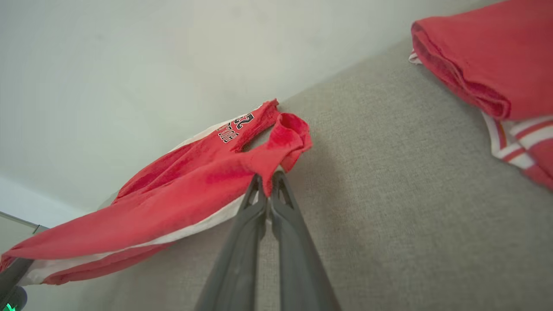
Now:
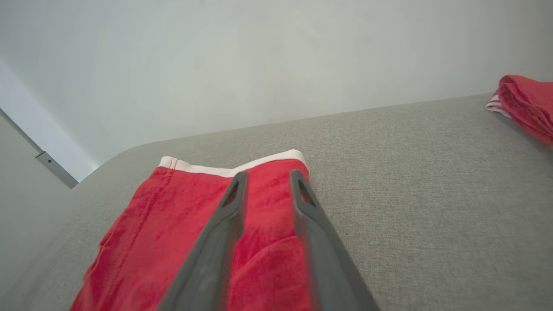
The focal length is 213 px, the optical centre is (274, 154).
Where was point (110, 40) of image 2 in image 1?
[36, 108]
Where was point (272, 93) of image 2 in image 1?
[212, 109]
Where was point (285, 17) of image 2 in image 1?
[188, 32]
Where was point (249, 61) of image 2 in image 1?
[174, 87]
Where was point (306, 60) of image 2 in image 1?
[229, 68]
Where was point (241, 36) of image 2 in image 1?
[154, 65]
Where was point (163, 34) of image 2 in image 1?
[80, 87]
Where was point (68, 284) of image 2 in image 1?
out of view
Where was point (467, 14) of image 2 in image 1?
out of view
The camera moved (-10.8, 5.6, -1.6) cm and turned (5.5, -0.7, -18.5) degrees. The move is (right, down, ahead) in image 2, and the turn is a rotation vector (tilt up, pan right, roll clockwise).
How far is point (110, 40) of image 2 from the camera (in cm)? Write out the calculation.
Same point in image 1: (36, 108)
Lens distortion: too large to triangulate
Depth by eye ~ 58.4 cm
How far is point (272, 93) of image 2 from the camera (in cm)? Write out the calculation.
Same point in image 1: (212, 109)
Lens distortion: small
With the camera's turn undone = (212, 109) rotated by (-5.5, 0.7, 18.5) degrees = (230, 113)
Shift in x = 230 - 272 = -42 px
Pixels from centre = 230 - 274 = -44 px
Depth = (focal length * move right - pixels from centre * move ahead) / shift = (213 * (-10.8) - (-44) * (-1.6)) / (-42) = (-2300.4 - 70.4) / (-42) = -2370.8 / (-42) = 56.4 cm
